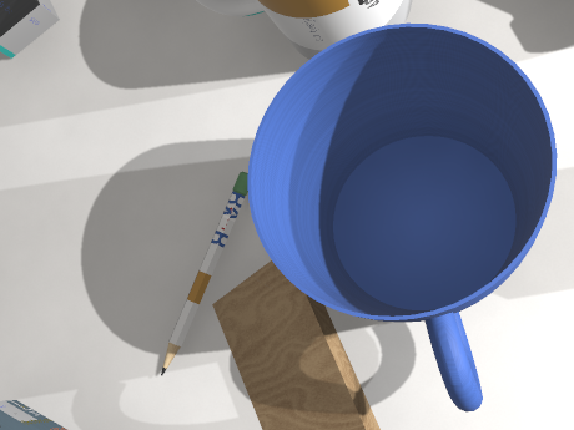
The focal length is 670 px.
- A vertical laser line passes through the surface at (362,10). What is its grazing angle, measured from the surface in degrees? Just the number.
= 2
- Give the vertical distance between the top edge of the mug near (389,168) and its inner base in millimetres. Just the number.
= 93
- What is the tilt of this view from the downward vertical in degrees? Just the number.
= 21
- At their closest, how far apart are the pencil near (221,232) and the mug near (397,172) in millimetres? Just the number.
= 45
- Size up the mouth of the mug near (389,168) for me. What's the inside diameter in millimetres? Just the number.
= 97
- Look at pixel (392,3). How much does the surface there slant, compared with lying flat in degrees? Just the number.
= 87
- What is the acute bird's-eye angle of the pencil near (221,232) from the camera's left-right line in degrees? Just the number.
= 66
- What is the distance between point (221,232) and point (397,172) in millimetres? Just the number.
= 91
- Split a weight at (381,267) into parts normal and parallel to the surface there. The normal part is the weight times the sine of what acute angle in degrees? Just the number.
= 90
